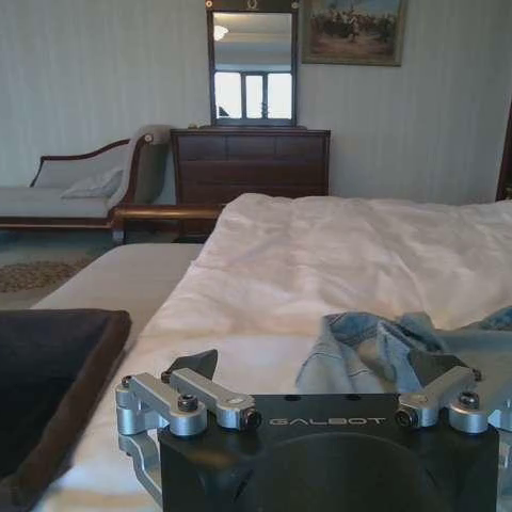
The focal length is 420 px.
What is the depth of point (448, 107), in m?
3.58
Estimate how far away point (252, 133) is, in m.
3.10
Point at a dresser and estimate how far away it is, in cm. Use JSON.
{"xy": [222, 164], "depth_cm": 314.4}
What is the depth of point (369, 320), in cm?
54.3
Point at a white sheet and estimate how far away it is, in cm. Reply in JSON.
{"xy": [282, 264], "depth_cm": 89.3}
